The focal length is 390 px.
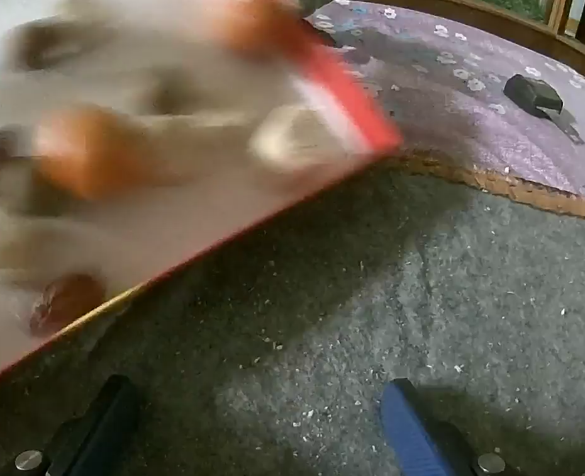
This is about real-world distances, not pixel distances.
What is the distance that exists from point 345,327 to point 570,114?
15.74 inches

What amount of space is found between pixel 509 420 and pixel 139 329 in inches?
5.40

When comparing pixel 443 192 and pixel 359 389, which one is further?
pixel 443 192

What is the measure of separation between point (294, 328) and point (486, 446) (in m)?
0.081

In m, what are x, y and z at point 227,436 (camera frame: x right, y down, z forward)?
(-0.019, 0.059, 0.103)

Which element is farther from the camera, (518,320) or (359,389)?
(518,320)

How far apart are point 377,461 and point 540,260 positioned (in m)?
0.132

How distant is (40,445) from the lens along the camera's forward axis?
0.091 meters

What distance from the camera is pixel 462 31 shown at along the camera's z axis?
49.8 cm

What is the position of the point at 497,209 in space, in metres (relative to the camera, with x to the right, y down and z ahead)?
(0.109, -0.018, 0.187)

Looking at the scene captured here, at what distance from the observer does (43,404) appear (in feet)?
0.332

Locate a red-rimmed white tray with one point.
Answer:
(329, 86)

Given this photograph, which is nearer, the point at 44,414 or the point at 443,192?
the point at 44,414

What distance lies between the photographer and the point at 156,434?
0.331 feet

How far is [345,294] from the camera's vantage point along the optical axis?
0.145 metres

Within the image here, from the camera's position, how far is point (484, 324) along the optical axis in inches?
5.50

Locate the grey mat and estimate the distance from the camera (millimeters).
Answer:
(326, 351), 128 millimeters

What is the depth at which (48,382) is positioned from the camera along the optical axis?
0.107 metres

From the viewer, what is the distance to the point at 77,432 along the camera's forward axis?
2.85 inches
